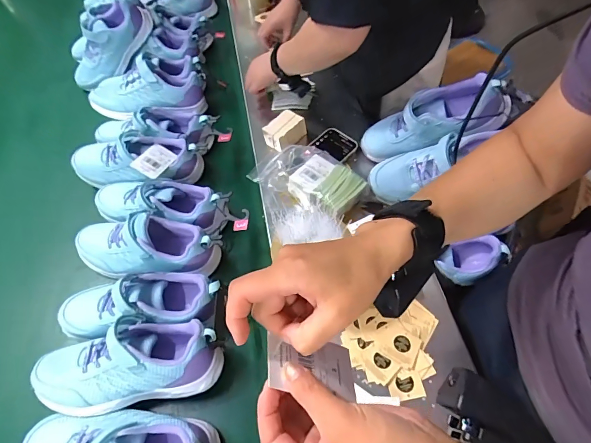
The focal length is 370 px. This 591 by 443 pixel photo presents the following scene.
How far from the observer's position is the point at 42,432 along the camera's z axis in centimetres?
45.7

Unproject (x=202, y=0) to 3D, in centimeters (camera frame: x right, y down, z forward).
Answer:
(-27.9, -66.6, 110.3)

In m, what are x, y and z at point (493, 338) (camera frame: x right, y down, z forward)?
(0.266, 0.157, 0.491)

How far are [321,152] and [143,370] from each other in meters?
0.452

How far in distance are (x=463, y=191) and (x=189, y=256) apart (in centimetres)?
40.8

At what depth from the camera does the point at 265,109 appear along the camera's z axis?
832mm

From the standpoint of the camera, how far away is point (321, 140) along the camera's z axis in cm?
72.4

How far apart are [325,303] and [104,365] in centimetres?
36.4

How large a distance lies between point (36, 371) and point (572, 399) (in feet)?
2.005

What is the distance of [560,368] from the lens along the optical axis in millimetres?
357

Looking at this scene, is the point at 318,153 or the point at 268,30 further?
the point at 268,30

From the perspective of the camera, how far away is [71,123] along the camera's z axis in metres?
0.893

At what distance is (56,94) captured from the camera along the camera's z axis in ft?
2.919

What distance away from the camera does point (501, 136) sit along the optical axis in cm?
34.7

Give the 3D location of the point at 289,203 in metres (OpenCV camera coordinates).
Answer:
(-0.010, -0.032, 0.668)

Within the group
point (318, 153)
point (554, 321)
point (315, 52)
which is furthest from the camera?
point (318, 153)

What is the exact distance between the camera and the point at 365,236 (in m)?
0.282

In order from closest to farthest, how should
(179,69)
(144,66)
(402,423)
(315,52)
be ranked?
1. (402,423)
2. (315,52)
3. (144,66)
4. (179,69)

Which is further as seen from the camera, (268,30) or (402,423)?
(268,30)

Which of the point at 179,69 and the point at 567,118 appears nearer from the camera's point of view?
the point at 567,118

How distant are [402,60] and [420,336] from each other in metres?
0.478

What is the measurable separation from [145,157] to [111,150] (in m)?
0.079

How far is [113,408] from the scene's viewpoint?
0.474 m
